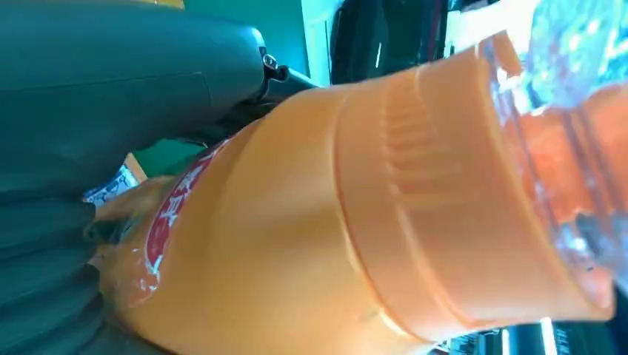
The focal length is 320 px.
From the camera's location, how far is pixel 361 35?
801 millimetres

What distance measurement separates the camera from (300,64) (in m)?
0.683

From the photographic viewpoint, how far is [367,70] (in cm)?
81.4

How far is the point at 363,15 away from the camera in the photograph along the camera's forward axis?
0.805m
